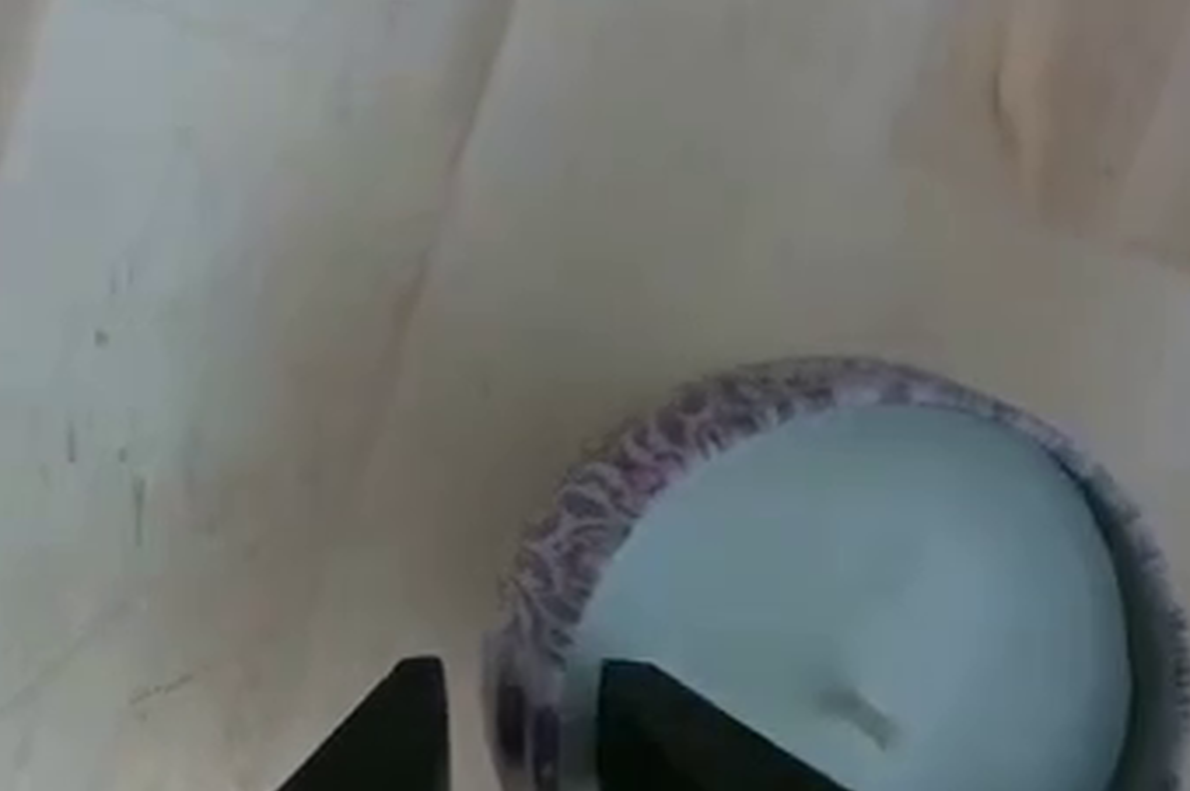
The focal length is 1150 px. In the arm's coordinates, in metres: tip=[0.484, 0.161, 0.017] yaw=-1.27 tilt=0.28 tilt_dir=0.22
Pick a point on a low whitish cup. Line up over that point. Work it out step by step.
Low whitish cup: at (845, 659)
Going straight down, the gripper lands at: (548, 725)
Gap right in the picture ≈ 0.030 m
Gap up in the picture ≈ 0.005 m
Picture right, in the arm's axes = (cos(yaw), sin(yaw)) = (cos(-1.27), sin(-1.27)) = (0.296, -0.955)
Picture up, in the arm's axes = (-sin(yaw), cos(yaw)) = (0.955, 0.296)
Move = gap right × picture right + gap up × picture up = 0.030 × (0.296, -0.955) + 0.005 × (0.955, 0.296) = (0.014, -0.027) m
Target = tip + move = (0.484, 0.161) + (0.014, -0.027) = (0.498, 0.134) m
Length of the move = √(0.014² + (-0.027)²) = 0.030 m
Already lined up (within 0.02 m)? 0.030 ≥ 0.02, so no
